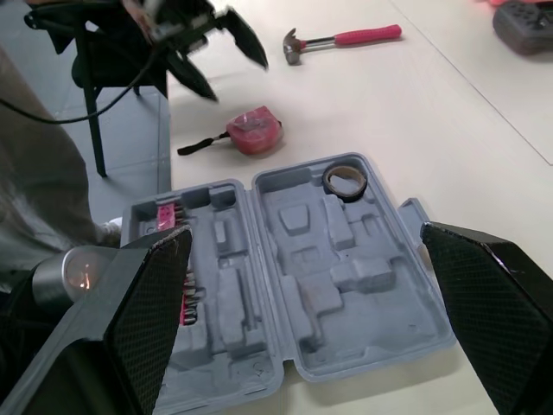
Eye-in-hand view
Prompt: is the tape roll seen at <344, 172> over 0.83 inches wide
Response: Yes.

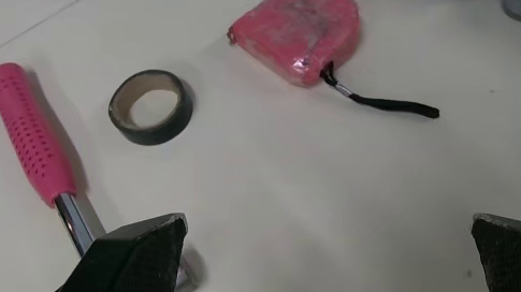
Prompt: is the black tape roll seen at <148, 81> over 4 inches wide
Response: No.

